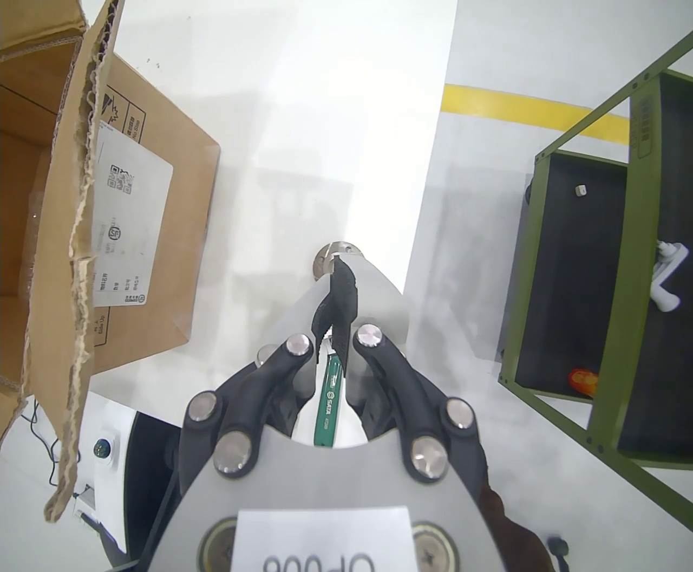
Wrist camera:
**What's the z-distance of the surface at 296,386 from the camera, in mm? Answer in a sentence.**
The depth of the surface at 296,386 is 88 mm.

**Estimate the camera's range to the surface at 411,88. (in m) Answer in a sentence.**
From the lens, the surface at 411,88 is about 0.264 m away.

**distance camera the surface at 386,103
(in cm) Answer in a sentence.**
The estimated depth of the surface at 386,103 from the camera is 26.8 cm.

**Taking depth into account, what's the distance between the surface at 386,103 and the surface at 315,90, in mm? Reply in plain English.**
Straight-line distance, the surface at 386,103 to the surface at 315,90: 80 mm.

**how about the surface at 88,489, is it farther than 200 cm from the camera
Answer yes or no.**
No.

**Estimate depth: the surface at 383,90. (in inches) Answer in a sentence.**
The z-distance from the camera to the surface at 383,90 is 10.6 in.

